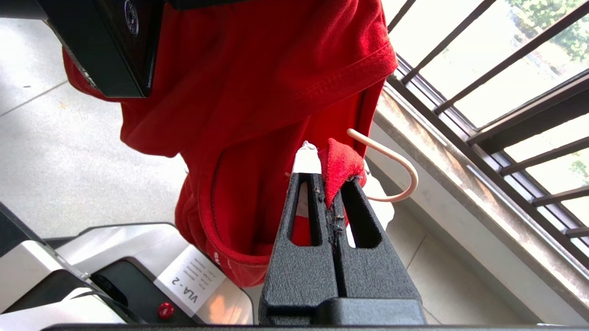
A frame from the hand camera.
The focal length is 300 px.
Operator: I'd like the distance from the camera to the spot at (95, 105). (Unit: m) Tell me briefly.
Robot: The spot at (95, 105) appears at a camera distance of 0.976 m.
